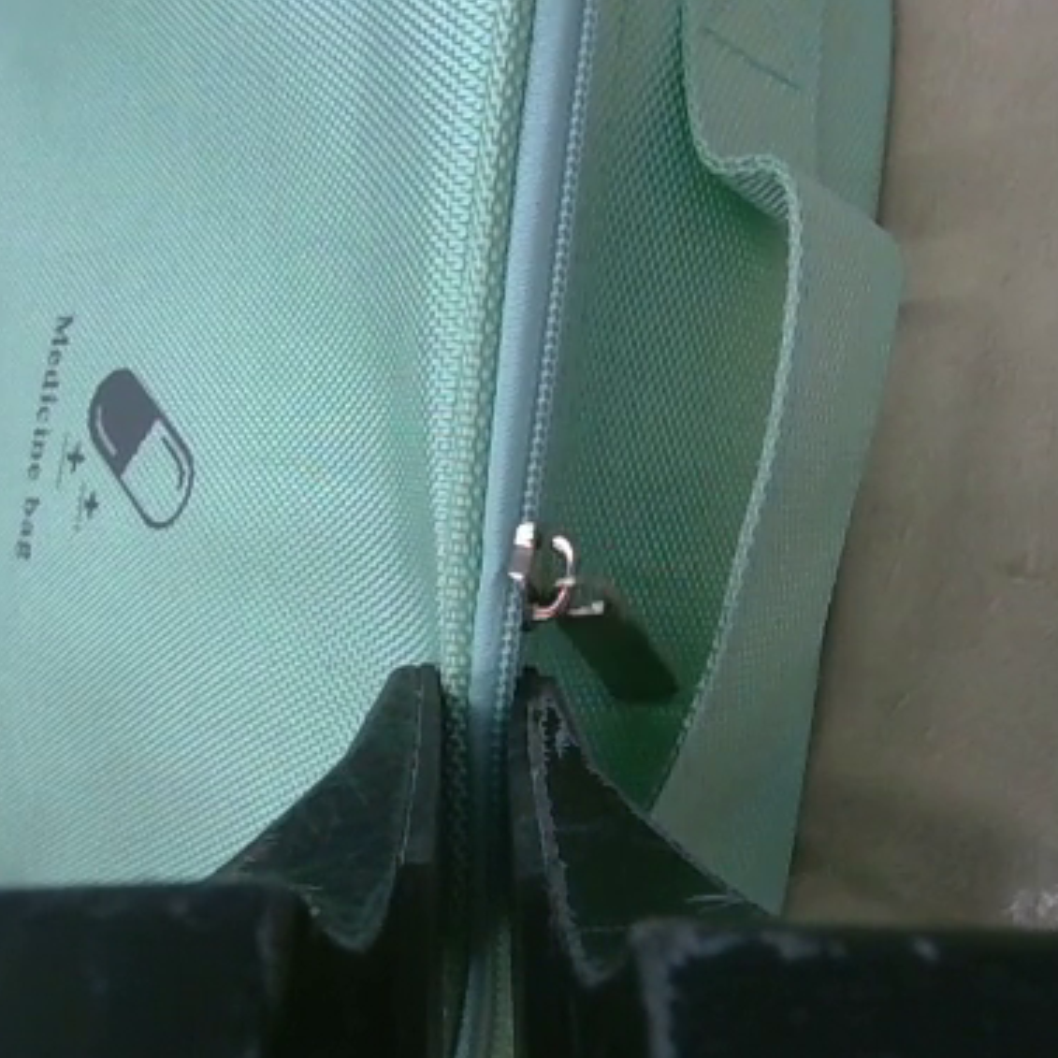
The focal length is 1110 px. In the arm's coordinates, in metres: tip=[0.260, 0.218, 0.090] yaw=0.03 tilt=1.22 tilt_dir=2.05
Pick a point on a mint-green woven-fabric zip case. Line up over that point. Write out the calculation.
Mint-green woven-fabric zip case: pixel (402, 220)
Spot straight below the gripper: (801, 704)
Error right in the image ~ 0.003 m
Error up in the image ~ 0.063 m
Image right, in the arm's axes = (cos(yaw), sin(yaw)) = (cos(0.03), sin(0.03)) = (1.000, 0.030)
Image up, in the arm's axes = (-sin(yaw), cos(yaw)) = (-0.030, 1.000)
Move = error right * image right + error up * image up = 0.003 * (1.000, 0.030) + 0.063 * (-0.030, 1.000) = (0.001, 0.063) m
Goal = tip + move = (0.260, 0.218) + (0.001, 0.063) = (0.261, 0.281) m
Distance to move = sqrt(0.001**2 + 0.063**2) = 0.063 m
Lined up before moving (within 0.02 m)? 0.063 >= 0.02, so no
